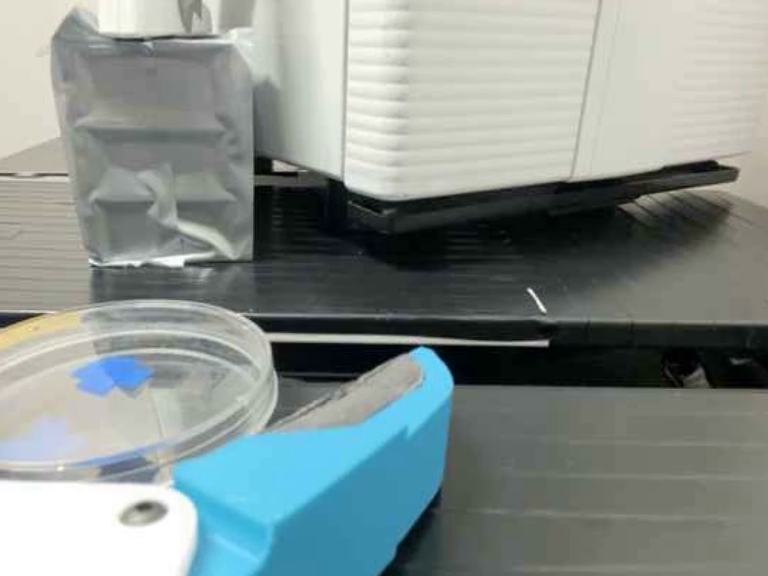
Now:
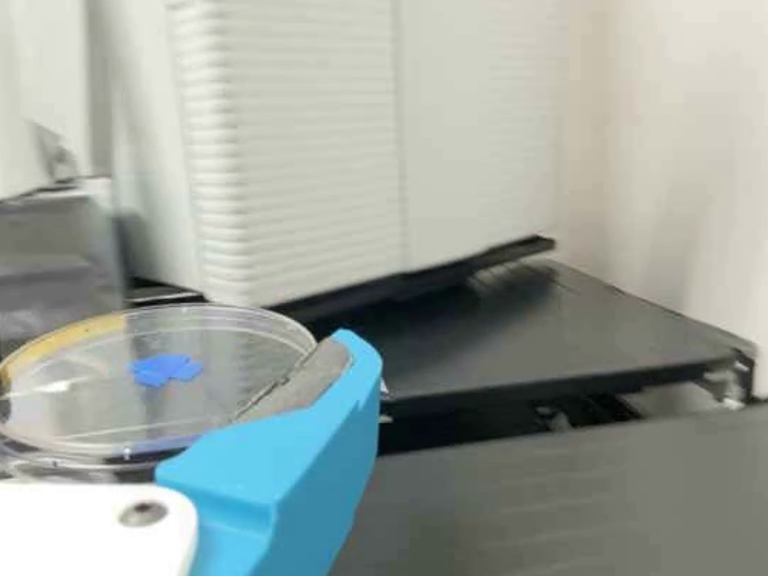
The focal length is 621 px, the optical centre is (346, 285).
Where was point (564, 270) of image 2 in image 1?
[743, 205]
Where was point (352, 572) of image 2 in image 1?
[549, 529]
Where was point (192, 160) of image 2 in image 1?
[351, 15]
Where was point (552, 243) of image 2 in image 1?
[736, 174]
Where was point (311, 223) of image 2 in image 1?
[478, 108]
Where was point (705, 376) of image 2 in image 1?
out of view
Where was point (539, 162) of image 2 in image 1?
[750, 71]
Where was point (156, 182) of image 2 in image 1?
[300, 44]
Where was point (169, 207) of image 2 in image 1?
[312, 75]
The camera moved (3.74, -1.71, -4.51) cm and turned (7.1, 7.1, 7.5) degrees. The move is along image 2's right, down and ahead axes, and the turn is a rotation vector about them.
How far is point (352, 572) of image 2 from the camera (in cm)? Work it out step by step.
Match in image 1: (549, 529)
Lens distortion: small
Without the rotation = (549, 529) rotated by (-7.1, -7.1, -7.5) degrees = (511, 587)
Parallax in x = 511 - 352 = 159 px
Pixels from centre = 511 - 346 = 165 px
Depth = (focal length * move right - pixels from centre * move ahead) / parallax = (621 * 3.74 - 165 * (-4.51)) / 159 = (2322.54 - (-744.15)) / 159 = 3066.69 / 159 = 19.3 cm
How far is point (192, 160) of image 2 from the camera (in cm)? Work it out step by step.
Match in image 1: (351, 15)
Lens distortion: small
Without the rotation = (351, 15) rotated by (-7.1, -7.1, -7.5) degrees = (246, 106)
Parallax in x = 246 - 192 = 54 px
Pixels from centre = 246 - 346 = -100 px
Depth = (focal length * move right - pixels from centre * move ahead) / parallax = (621 * 3.74 - (-100) * (-4.51)) / 54 = (2322.54 - 451) / 54 = 1871.54 / 54 = 34.7 cm
